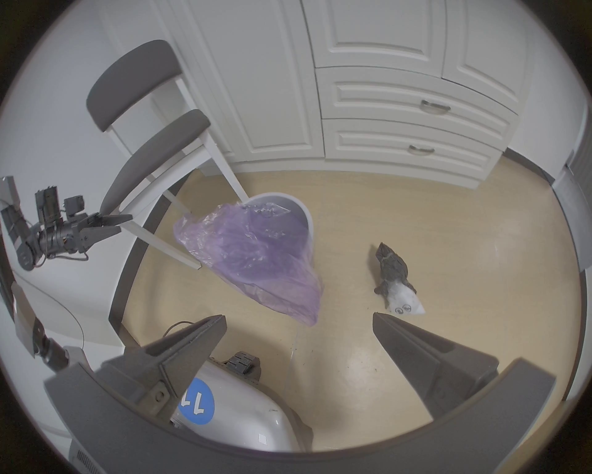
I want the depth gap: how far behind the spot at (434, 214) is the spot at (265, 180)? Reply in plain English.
Around 273 millimeters, I think.
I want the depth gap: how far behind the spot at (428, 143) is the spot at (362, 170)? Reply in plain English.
Around 233 millimeters, I think.
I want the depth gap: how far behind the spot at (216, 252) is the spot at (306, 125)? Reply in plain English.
Around 218 millimeters, I think.
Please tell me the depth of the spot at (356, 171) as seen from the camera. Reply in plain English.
Around 687 millimeters.
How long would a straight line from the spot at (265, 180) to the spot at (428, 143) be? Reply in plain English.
743 millimeters
